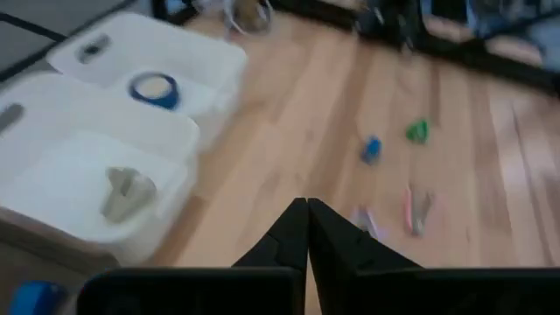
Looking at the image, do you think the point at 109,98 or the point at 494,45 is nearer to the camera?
the point at 109,98

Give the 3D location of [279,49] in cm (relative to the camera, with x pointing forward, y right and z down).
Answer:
(52.4, -0.4, -20.5)

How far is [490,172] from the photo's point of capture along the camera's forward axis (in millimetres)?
405

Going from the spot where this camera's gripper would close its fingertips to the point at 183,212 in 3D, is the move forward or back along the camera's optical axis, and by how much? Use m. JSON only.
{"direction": "forward", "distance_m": 0.200}

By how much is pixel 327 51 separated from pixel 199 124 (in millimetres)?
340

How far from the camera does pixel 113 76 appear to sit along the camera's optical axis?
0.398 meters

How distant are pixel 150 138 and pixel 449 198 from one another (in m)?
0.380

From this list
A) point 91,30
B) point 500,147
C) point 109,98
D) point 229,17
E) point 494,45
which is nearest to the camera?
point 109,98

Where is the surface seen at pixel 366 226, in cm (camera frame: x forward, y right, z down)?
(31.4, 9.4, 7.3)

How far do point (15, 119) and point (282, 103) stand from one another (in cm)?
31.4

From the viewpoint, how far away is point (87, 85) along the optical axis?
29.5 cm

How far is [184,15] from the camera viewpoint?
527 mm

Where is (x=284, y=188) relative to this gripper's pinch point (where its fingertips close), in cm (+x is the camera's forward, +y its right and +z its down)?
(23.5, -0.6, 1.5)

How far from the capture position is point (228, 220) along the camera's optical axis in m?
0.311

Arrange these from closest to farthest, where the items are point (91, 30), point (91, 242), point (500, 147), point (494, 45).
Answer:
1. point (91, 242)
2. point (91, 30)
3. point (500, 147)
4. point (494, 45)

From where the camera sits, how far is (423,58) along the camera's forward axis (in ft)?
1.880

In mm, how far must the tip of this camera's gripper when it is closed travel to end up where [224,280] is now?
77

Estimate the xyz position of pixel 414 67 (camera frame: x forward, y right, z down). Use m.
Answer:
(0.546, 0.257, -0.179)

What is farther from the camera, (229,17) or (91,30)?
(229,17)

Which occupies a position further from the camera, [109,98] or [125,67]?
[125,67]

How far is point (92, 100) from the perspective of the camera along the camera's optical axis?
307mm

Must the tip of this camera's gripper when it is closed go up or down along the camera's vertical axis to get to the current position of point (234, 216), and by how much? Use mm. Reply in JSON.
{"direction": "down", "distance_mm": 43}

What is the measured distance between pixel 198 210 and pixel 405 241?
9.34 inches

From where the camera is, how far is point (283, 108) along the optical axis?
43.0cm

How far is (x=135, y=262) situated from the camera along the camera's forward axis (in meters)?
0.258

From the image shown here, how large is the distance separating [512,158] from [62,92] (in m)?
0.609

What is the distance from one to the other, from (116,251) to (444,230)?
34.5 centimetres
